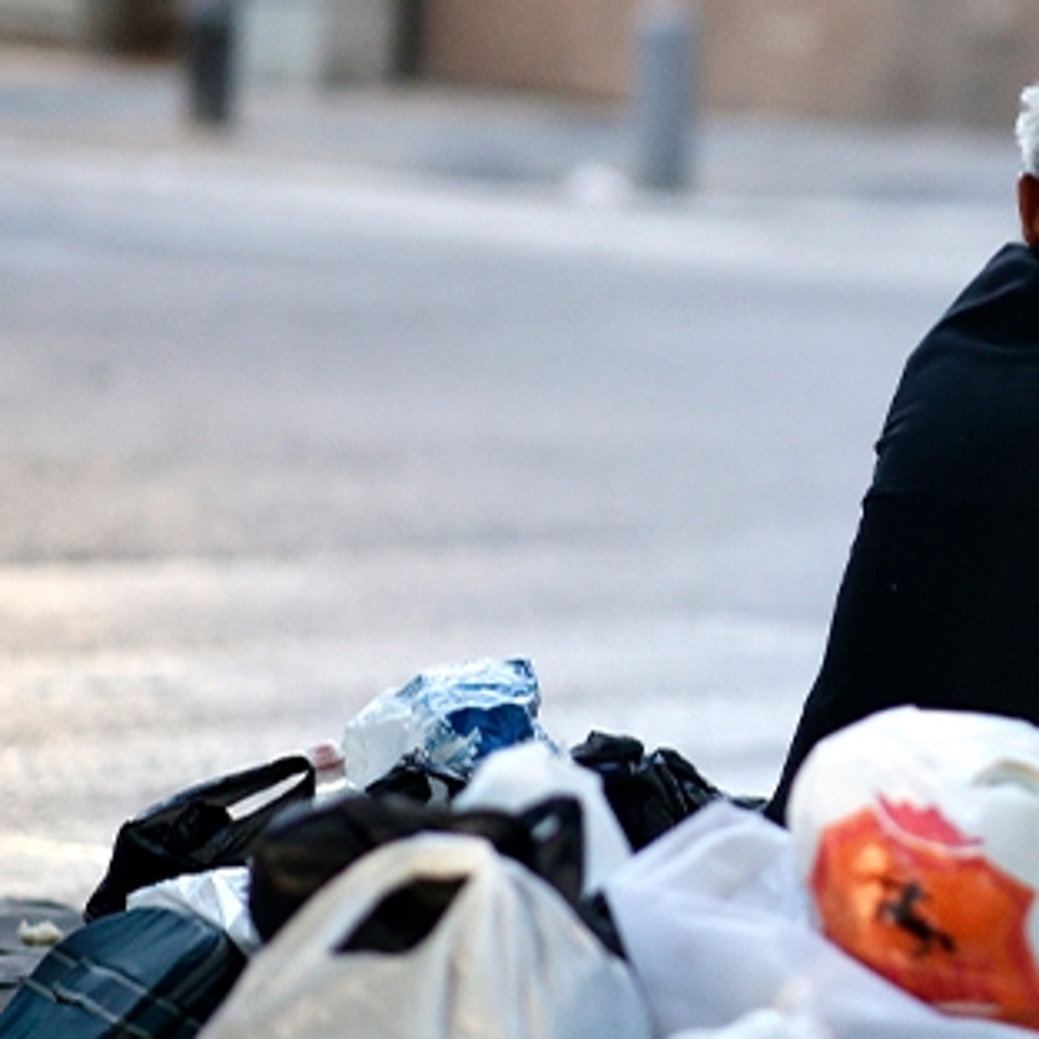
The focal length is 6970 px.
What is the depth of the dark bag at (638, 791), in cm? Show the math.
Edge pixels: (594, 731), (664, 835)
Physical size ≈ 14.8 cm
Size in pixels = sqrt((664 - 594)^2 + (835 - 731)^2) = 125 px
Depth = focal length * physical size / size in pixels = 6970 * 14.8 / 125 = 825.2 cm
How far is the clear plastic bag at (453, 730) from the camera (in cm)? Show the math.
Edge pixels: (339, 746), (540, 704)
Physical size ≈ 24.6 cm
Size in pixels = sqrt((540 - 339)^2 + (746 - 704)^2) = 205 px
Depth = focal length * physical size / size in pixels = 6970 * 24.6 / 205 = 836.4 cm
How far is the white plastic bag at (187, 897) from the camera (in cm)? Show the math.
Edge pixels: (126, 907), (248, 907)
Physical size ≈ 14.0 cm
Size in pixels = 248 - 126 = 122 px
Depth = focal length * physical size / size in pixels = 6970 * 14.0 / 122 = 799.8 cm
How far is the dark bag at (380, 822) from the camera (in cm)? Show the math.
Edge pixels: (248, 899), (608, 908)
Physical size ≈ 32.9 cm
Size in pixels = sqrt((608 - 248)^2 + (908 - 899)^2) = 360 px
Depth = focal length * physical size / size in pixels = 6970 * 32.9 / 360 = 637.0 cm
